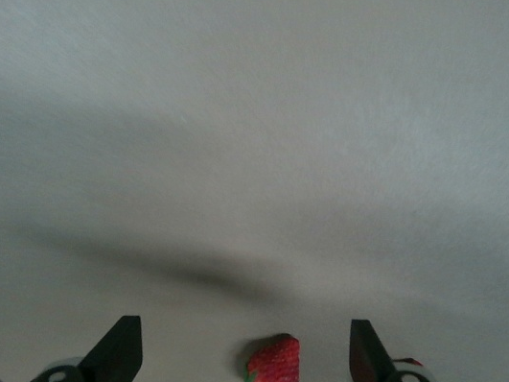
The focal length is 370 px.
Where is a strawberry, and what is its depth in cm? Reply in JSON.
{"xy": [275, 368], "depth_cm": 21.0}
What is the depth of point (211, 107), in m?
0.206
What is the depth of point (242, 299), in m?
0.224
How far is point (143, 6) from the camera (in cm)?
19.6
